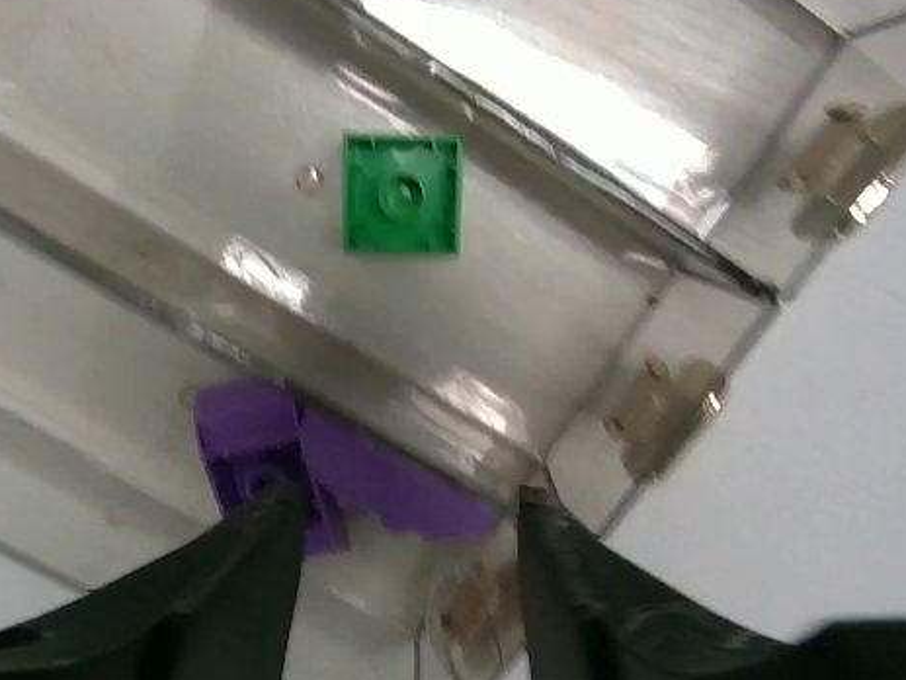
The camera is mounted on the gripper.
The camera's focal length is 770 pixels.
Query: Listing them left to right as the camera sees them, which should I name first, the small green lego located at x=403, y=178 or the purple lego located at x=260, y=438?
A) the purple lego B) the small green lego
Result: A
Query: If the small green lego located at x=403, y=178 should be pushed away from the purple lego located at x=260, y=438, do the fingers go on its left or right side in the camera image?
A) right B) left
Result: B
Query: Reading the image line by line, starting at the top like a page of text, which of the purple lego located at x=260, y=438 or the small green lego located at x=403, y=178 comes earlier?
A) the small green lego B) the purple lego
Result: A
